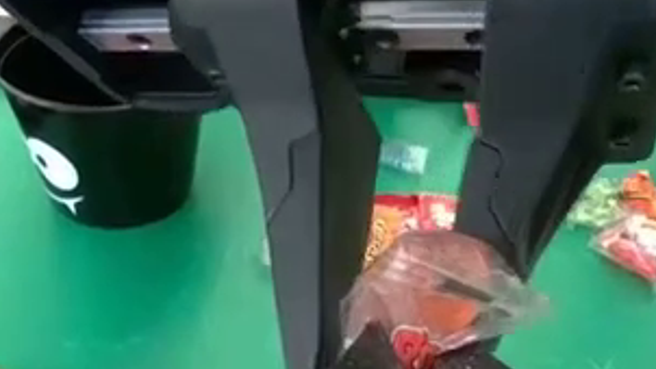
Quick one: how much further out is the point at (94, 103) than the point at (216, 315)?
3.5 inches farther.
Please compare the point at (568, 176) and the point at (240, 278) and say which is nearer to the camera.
Going with the point at (568, 176).
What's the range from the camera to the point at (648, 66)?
I'd say 4.7 inches.
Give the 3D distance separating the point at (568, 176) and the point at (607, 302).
Roughly 16.4 inches.
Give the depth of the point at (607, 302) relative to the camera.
I'd say 19.8 inches.
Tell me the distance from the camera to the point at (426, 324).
Around 4.0 inches.
